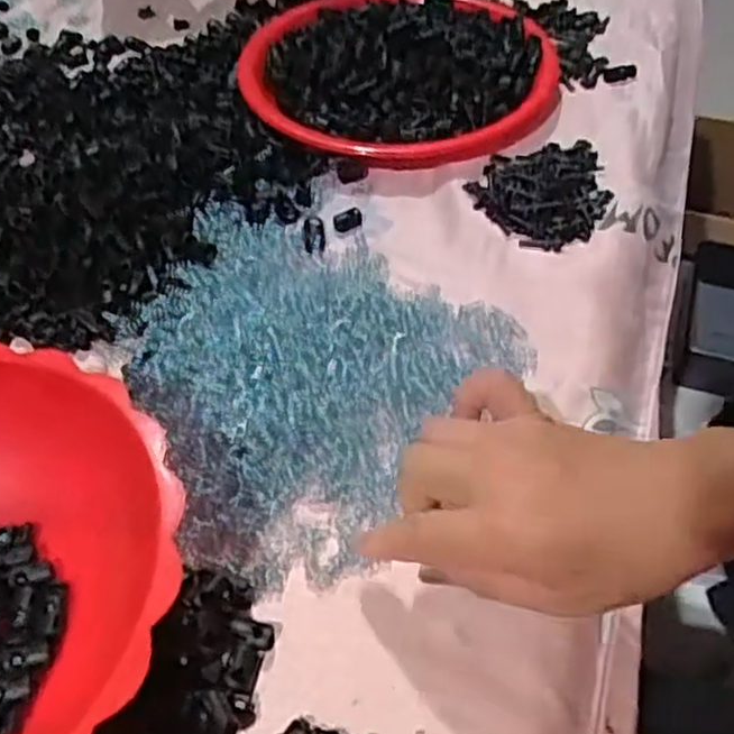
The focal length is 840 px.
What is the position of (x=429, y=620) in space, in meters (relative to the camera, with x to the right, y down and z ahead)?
(0.030, 0.119, 0.407)

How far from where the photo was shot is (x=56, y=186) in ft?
1.83

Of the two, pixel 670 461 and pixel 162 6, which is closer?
pixel 670 461

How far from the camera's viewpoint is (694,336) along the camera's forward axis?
2.158 feet

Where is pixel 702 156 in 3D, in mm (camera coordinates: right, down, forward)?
(491, -310, 1201)

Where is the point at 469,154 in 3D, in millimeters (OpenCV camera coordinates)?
(78, -163, 627)

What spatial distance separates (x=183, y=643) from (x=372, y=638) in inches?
3.48

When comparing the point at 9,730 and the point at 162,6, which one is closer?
the point at 9,730

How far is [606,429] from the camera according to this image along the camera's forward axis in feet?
1.55

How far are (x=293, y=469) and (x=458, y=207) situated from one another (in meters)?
0.24

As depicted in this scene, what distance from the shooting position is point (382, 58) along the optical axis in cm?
65.4

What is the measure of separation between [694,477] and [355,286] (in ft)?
0.85

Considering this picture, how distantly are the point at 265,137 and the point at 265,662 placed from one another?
1.289 ft

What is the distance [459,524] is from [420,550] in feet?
0.09

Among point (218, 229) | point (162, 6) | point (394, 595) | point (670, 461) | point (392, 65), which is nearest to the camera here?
point (670, 461)

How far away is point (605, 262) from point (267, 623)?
30.8 cm

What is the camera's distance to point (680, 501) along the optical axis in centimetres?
34.5

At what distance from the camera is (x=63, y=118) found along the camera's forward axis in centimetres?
67.2

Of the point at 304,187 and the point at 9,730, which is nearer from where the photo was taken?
the point at 9,730

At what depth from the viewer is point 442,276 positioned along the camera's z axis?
0.55 metres

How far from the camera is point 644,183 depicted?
60.9cm

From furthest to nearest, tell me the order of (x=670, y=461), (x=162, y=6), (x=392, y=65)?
(x=162, y=6)
(x=392, y=65)
(x=670, y=461)

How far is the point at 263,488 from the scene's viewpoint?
17.61 inches
